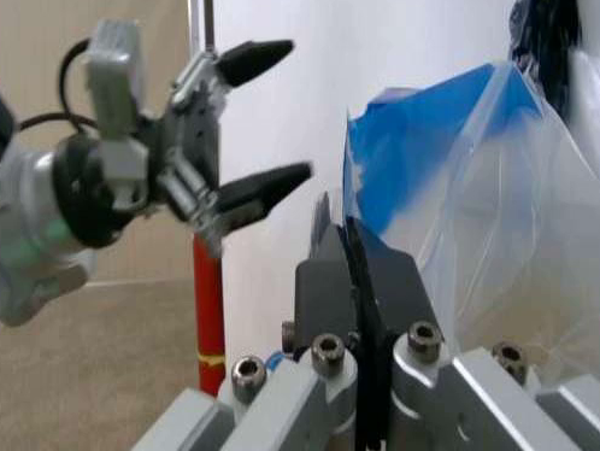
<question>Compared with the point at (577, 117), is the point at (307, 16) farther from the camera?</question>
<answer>yes</answer>
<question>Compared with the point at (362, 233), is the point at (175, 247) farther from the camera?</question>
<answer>yes</answer>
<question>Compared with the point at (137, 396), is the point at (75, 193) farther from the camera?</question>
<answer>no</answer>
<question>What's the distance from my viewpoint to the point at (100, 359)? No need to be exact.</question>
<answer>around 1290 mm</answer>
